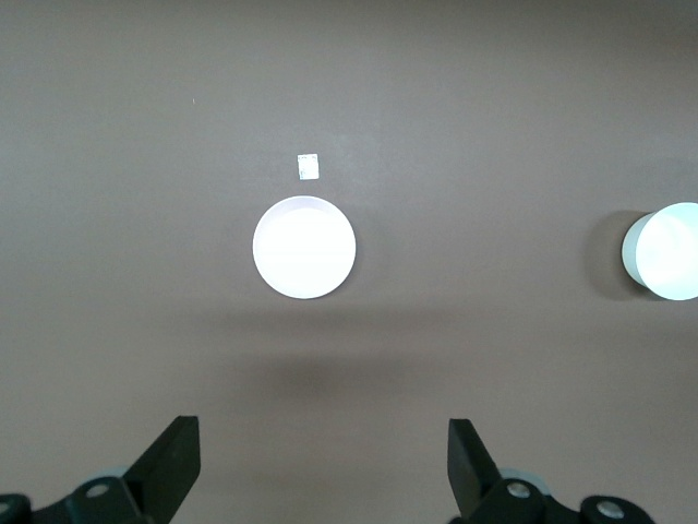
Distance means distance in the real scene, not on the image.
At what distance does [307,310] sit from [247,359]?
0.10 metres

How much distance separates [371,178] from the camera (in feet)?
1.74

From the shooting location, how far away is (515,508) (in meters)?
0.10

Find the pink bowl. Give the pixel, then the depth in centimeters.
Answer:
(305, 247), 53.1 centimeters

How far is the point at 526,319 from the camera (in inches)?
21.72

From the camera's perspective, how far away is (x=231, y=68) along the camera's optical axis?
0.51 m

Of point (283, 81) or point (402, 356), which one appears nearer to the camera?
point (283, 81)

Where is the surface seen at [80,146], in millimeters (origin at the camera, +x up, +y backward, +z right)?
(147, -512, -333)

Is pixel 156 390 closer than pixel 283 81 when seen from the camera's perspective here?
No

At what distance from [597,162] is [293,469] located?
0.56 m

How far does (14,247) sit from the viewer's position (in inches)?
20.57

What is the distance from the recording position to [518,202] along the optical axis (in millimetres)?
536

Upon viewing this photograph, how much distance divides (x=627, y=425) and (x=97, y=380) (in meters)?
0.71

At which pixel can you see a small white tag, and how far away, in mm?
[310, 166], 526 mm

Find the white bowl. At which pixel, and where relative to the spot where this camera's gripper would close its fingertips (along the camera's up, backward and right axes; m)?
[663,250], offset (0.082, -0.357, 0.398)

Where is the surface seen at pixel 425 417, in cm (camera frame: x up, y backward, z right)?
(-20.0, -56.1, 9.8)

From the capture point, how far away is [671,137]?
0.53 meters

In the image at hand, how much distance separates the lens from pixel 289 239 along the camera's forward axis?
1.739ft

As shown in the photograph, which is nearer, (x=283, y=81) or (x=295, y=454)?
(x=283, y=81)

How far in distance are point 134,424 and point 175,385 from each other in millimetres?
75
